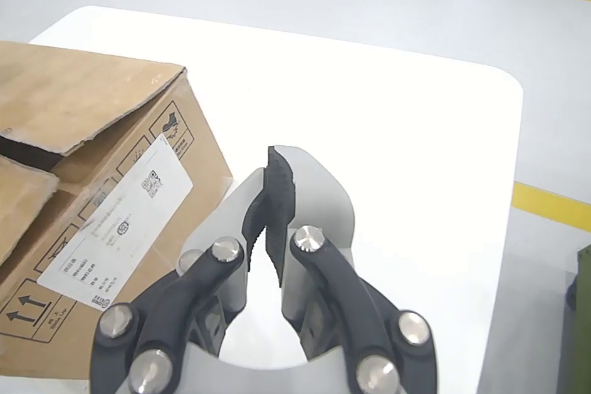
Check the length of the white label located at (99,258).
125 mm
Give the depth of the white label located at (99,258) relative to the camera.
212 mm
